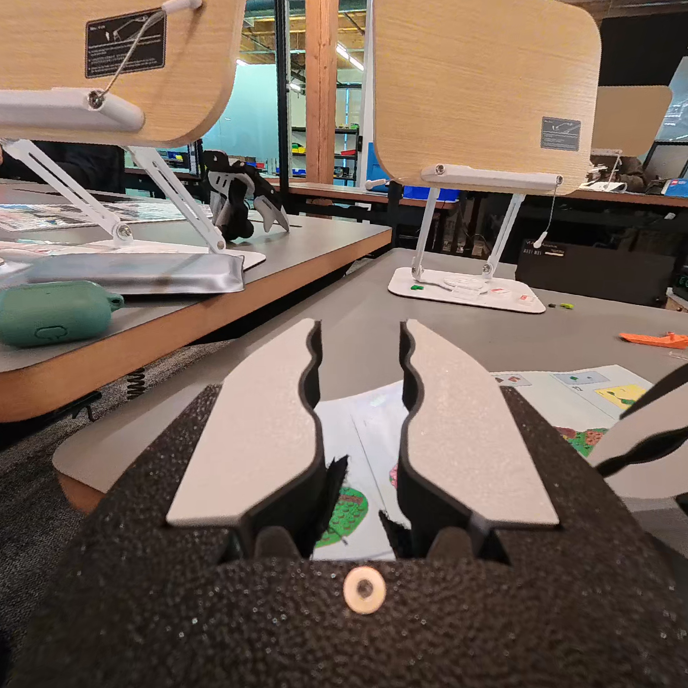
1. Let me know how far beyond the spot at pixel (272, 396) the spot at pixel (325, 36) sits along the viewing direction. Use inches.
91.7
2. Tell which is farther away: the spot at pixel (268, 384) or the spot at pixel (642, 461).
spot at pixel (642, 461)
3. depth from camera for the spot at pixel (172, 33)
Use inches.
9.5
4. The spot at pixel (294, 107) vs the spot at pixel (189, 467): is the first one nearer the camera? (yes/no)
no
